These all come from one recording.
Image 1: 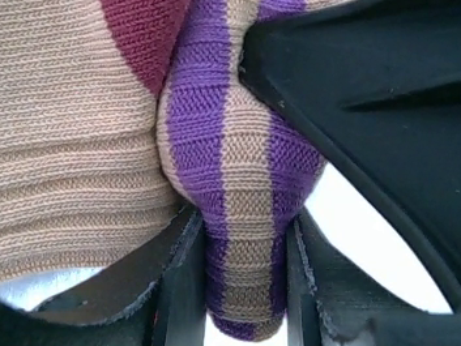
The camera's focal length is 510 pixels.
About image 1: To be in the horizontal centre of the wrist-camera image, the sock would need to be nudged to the right.
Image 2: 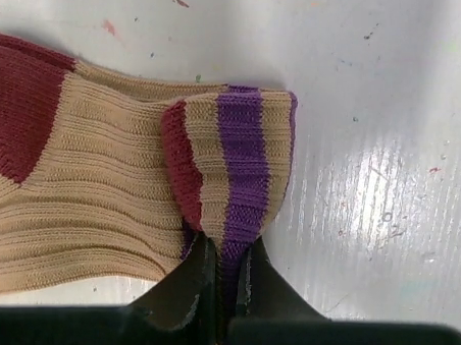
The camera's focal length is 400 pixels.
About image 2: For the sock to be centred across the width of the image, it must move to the right.
